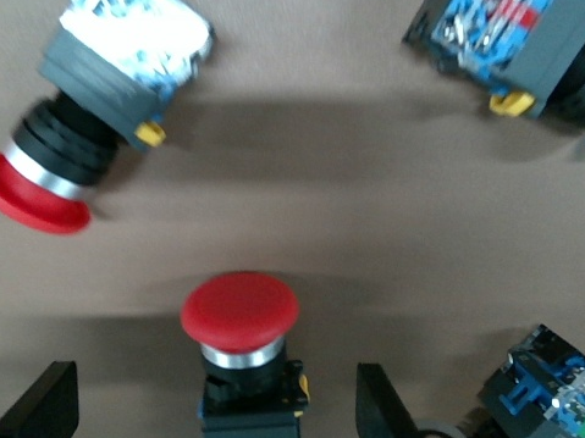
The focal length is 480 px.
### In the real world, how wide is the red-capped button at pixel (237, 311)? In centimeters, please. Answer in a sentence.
The red-capped button at pixel (237, 311) measures 3.8 cm across.

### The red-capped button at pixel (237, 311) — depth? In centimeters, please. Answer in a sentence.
The red-capped button at pixel (237, 311) lies at roughly 15.6 cm from the camera.

